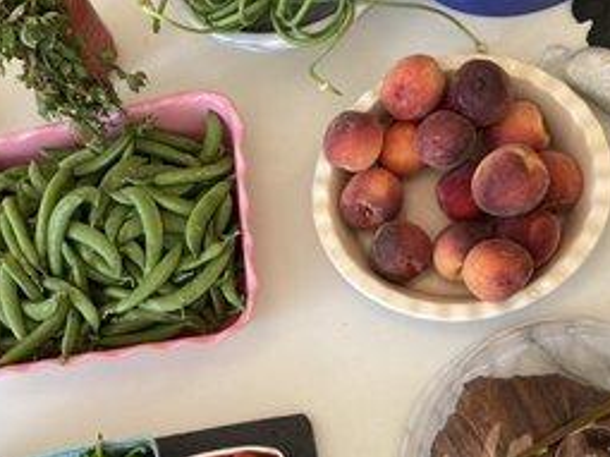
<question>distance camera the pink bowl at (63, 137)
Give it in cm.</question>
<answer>I'd estimate 142.7 cm.</answer>
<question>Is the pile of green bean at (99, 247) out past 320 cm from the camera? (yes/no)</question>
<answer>No.</answer>
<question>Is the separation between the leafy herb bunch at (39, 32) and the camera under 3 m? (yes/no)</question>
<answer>Yes.</answer>
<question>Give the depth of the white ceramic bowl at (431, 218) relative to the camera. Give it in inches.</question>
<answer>Approximately 52.6 in.</answer>
